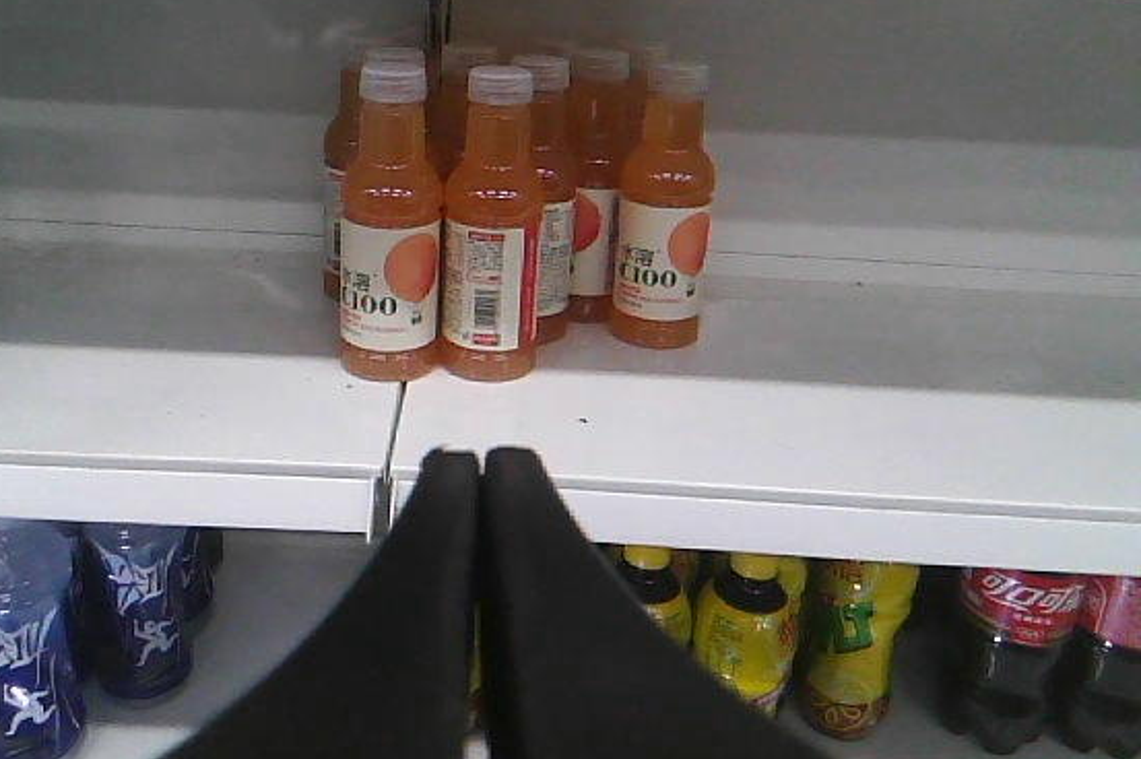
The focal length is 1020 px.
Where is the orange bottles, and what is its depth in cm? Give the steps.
Pixel: (502, 219)
Edge pixels: (486, 382), (498, 65)
Apparent size = sqrt((498 - 486)**2 + (382 - 65)**2) = 317 px
True size ~ 19.9 cm
Distance = focal length * true size / apparent size = 1020 * 19.9 / 317 = 64.0 cm
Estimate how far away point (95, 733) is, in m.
0.750
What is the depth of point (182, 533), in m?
0.769
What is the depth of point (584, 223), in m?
0.723
